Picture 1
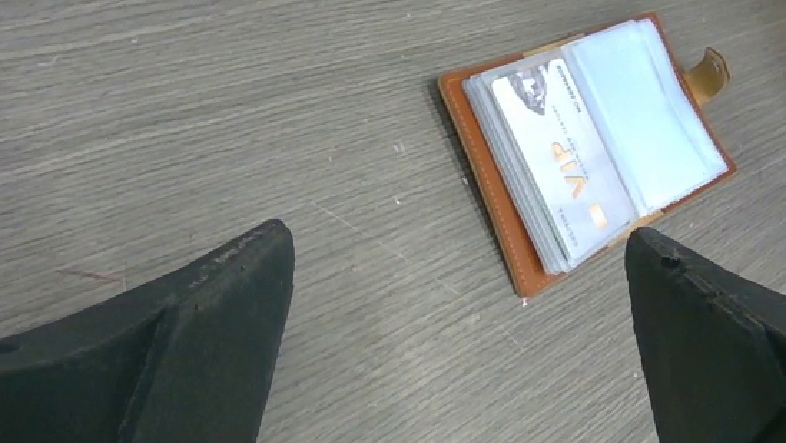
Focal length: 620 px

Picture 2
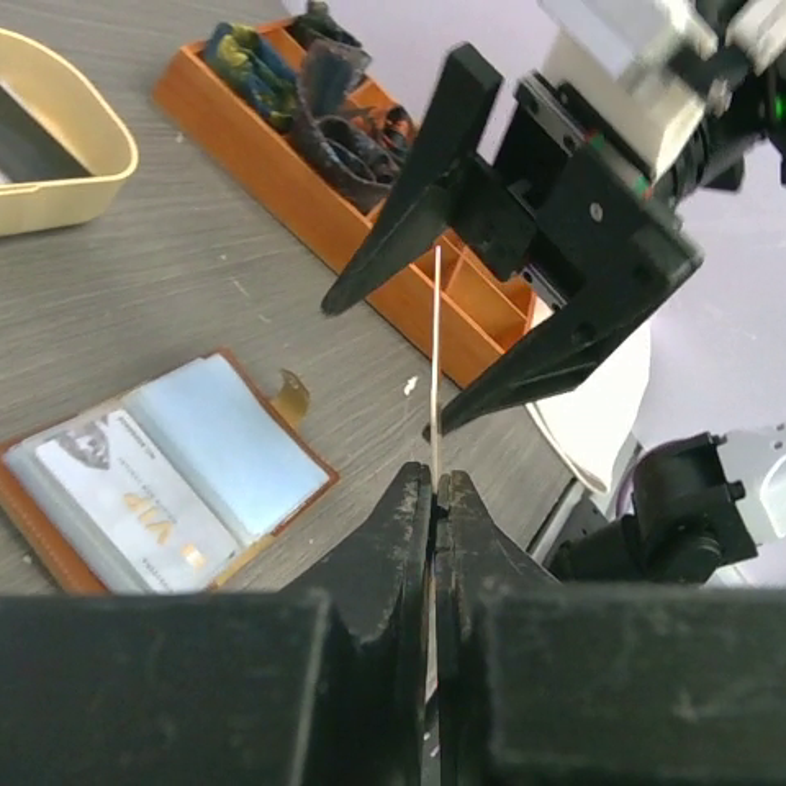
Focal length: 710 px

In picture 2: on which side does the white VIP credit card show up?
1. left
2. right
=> 1
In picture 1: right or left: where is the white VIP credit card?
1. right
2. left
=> 1
